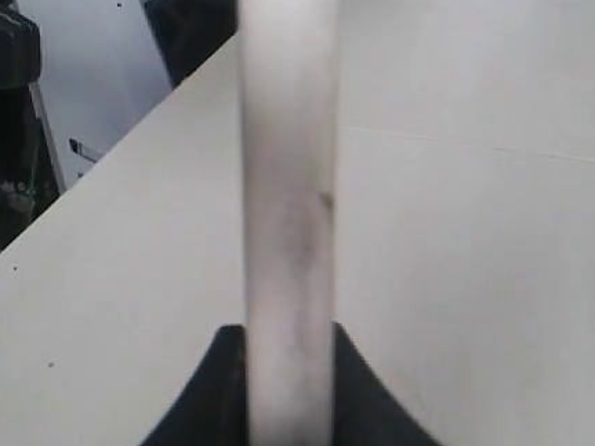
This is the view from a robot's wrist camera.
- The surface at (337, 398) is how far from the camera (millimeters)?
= 92
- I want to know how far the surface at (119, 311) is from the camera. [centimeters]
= 43.2
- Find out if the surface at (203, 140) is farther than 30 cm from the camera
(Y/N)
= Y
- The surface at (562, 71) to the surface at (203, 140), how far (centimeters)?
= 39.8
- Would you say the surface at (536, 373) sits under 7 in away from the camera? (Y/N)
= N
